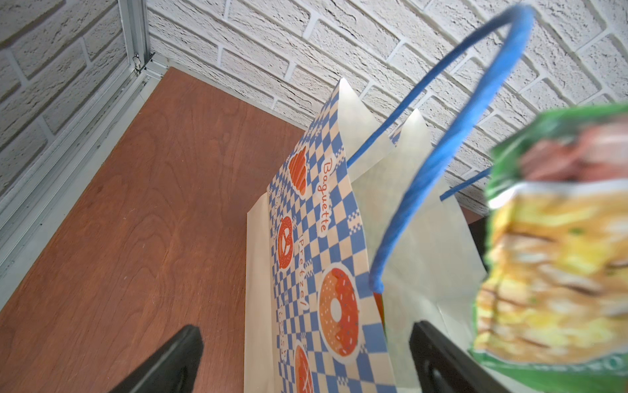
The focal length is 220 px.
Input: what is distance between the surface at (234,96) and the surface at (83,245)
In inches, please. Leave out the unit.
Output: 14.6
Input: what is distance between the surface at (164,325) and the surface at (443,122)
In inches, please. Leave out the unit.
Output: 26.9
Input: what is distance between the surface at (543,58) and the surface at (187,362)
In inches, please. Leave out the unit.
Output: 27.2
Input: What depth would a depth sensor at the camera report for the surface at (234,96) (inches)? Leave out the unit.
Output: 19.8
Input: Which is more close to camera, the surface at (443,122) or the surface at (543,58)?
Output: surface at (543,58)
